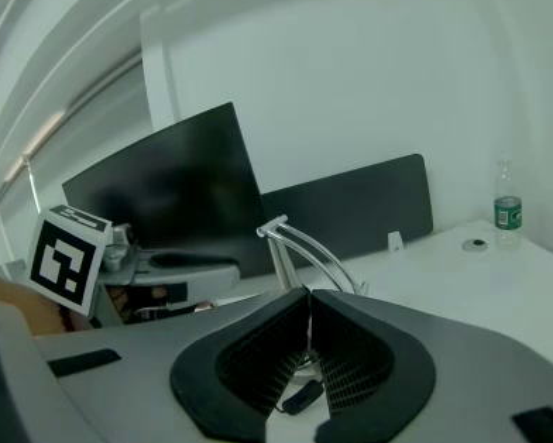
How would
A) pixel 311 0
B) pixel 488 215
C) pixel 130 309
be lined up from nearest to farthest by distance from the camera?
pixel 130 309, pixel 311 0, pixel 488 215

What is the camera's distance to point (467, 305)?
0.945 ft

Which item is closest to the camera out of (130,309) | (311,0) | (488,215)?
(130,309)

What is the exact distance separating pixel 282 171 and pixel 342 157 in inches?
6.82

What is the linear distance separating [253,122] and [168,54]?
398mm

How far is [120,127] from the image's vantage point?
0.868 metres

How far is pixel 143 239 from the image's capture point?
50.6 centimetres

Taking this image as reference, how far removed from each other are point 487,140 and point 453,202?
0.228m

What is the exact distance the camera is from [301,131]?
1.805 feet

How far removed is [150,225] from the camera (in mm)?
487

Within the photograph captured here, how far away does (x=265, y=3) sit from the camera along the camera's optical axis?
443 mm

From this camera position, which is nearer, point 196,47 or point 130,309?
point 130,309

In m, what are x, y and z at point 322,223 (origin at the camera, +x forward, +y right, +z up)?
(0.561, 0.121, -0.007)

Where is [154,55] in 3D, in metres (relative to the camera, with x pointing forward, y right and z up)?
(0.544, -0.433, 0.524)

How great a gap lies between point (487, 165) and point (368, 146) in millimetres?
403

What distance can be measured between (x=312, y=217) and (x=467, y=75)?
643 mm

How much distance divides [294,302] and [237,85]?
2.061ft

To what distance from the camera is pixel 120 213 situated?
0.492 m

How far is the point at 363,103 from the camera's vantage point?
1.607 ft

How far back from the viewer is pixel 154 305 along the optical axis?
0.618 feet

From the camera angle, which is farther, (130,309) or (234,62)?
(234,62)

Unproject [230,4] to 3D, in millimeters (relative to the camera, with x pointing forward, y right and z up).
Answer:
(462, -175, 660)
